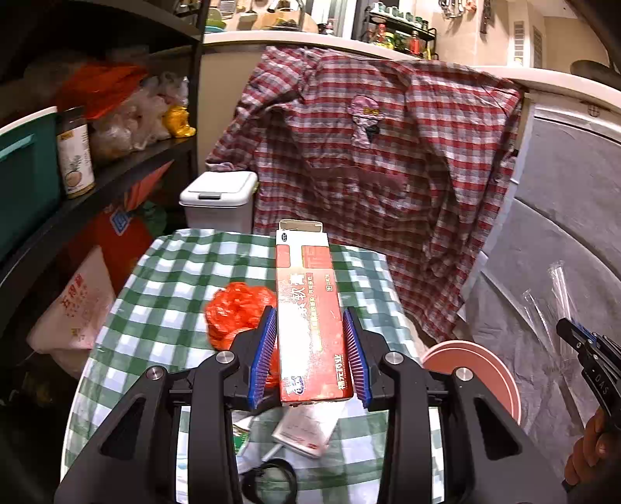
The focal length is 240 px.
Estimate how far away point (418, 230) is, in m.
0.65
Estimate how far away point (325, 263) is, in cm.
14.1
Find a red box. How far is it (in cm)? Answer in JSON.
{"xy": [311, 310], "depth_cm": 12.0}
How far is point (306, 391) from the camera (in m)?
0.09
